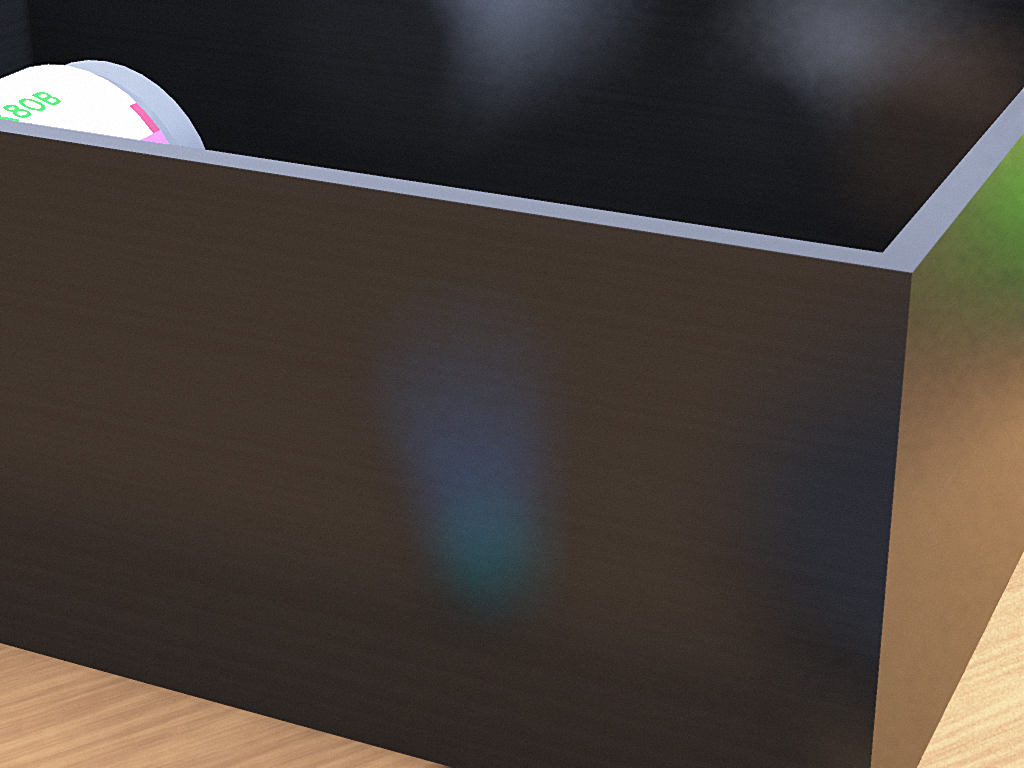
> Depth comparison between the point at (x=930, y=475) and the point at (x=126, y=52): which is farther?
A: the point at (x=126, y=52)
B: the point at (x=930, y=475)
A
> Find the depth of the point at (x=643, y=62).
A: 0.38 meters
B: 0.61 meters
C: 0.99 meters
B
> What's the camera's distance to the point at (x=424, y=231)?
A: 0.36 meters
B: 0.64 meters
A
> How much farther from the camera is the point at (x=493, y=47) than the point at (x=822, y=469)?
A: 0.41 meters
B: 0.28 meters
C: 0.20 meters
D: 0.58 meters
B
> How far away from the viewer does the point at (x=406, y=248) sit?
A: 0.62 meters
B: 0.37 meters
B
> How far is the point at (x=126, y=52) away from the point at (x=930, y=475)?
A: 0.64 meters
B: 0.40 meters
B
